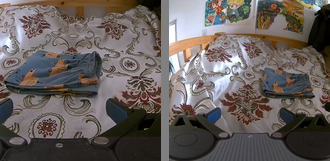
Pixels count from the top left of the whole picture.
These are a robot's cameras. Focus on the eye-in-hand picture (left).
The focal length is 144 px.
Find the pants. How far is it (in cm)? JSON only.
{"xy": [56, 74], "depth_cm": 35.8}
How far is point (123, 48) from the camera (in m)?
0.520
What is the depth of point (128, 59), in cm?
43.4
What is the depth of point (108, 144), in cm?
5.2
